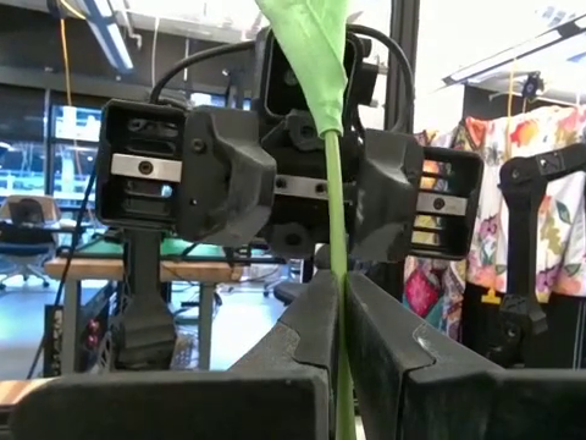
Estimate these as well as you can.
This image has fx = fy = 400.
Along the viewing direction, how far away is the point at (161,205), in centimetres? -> 19.2
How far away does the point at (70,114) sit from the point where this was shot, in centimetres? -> 401.1
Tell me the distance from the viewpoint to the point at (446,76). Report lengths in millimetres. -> 3568
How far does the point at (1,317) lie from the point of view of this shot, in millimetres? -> 3293
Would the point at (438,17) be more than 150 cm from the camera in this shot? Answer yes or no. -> Yes
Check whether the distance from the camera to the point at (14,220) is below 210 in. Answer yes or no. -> Yes
